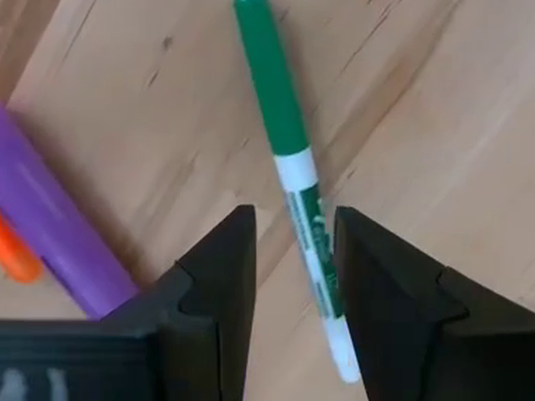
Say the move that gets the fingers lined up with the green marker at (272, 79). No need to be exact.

About 0.01 meters left and 0.03 meters up.

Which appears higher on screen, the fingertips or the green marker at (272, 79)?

In the picture, the green marker at (272, 79) appears higher than the fingertips.

